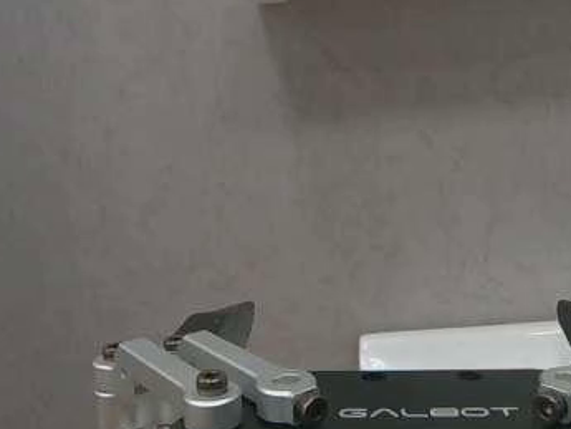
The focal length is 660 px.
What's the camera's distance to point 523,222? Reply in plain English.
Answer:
In this image, the depth of point 523,222 is roughly 67.7 centimeters.
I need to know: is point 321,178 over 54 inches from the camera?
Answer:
no
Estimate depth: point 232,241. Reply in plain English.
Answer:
The depth of point 232,241 is 73.7 centimeters.
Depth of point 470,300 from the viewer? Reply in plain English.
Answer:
The camera is separated from point 470,300 by 70.7 centimeters.
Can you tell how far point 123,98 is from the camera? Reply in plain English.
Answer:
Along the camera's viewing axis, point 123,98 is 71.7 centimeters out.
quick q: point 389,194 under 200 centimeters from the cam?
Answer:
yes
